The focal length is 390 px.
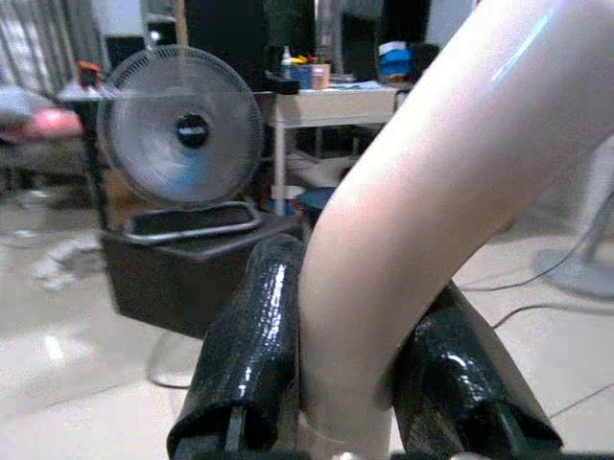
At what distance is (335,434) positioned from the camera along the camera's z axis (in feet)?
0.232

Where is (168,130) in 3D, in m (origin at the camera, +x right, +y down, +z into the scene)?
(-0.346, -0.235, 0.970)

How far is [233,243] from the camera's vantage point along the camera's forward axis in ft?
3.417

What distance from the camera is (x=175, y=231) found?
1058mm

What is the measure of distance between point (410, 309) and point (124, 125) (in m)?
1.024

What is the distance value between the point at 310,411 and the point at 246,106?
1.062 metres

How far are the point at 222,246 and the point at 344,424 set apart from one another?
982 millimetres

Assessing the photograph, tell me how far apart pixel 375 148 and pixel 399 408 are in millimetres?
45

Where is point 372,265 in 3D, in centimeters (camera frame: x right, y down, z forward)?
(1.0, 0.6, 5.7)

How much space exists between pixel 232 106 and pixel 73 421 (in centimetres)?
84.8

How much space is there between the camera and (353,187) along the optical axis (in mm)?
61

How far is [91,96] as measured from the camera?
1.088 m

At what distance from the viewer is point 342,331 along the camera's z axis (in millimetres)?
62

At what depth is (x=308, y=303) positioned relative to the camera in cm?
6.3

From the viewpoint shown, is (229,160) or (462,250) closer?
(462,250)

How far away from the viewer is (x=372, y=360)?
0.211 ft

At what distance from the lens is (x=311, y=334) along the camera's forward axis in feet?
0.208

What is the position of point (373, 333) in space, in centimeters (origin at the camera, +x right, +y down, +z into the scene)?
(1.1, 1.8, 6.2)

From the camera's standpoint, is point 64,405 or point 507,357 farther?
point 64,405

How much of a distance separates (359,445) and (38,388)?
3.799ft

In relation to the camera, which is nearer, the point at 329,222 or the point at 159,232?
the point at 329,222
